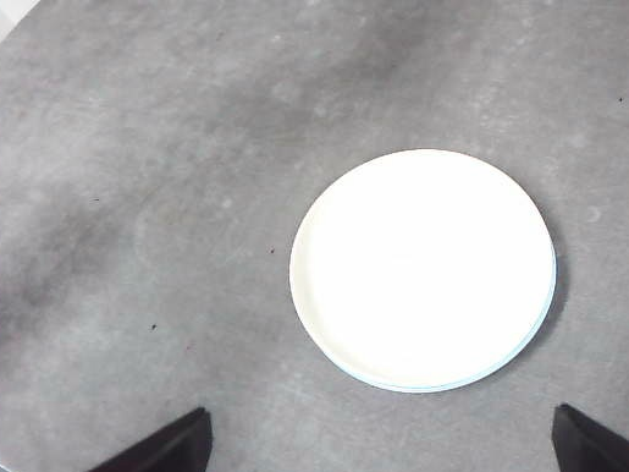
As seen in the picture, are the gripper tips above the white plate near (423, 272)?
no
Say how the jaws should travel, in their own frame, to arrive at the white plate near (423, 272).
33 mm to the right, then 76 mm down, then 321 mm forward
